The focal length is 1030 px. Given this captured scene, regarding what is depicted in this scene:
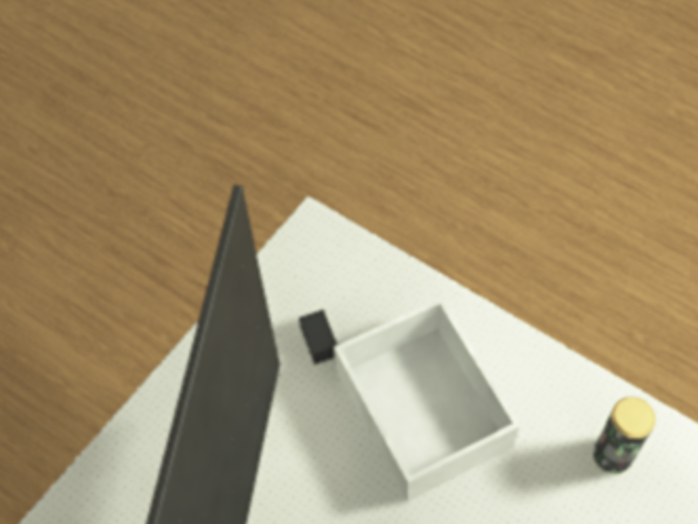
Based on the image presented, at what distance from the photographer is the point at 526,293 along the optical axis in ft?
7.232

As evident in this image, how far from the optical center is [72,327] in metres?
2.200

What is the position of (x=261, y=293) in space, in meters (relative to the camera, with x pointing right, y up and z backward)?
(-0.088, -0.032, -1.057)

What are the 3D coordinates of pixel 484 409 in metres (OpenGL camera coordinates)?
(0.178, -0.193, -1.338)

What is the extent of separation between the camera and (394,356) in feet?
4.534

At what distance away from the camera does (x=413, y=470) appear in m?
1.299

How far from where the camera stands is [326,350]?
4.457 ft

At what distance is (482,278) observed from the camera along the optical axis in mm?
2227

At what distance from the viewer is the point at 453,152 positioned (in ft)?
7.887

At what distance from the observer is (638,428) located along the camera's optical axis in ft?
3.865

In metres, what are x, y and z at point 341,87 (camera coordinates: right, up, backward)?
(-0.016, 0.421, -2.514)

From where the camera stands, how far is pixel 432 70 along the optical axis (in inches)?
99.76
